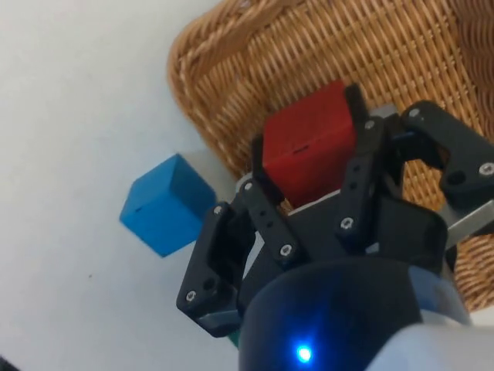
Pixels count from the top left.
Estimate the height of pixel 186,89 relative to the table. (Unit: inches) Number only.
2.4
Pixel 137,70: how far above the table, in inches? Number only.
0.0
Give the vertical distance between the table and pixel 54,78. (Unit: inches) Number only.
0.0
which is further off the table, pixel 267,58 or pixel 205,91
pixel 205,91
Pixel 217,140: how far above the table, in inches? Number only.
2.4
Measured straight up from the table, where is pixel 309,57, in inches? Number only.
0.7
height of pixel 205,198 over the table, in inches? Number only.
0.7
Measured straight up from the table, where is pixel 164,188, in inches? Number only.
1.7
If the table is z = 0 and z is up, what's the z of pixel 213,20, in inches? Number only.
2.5
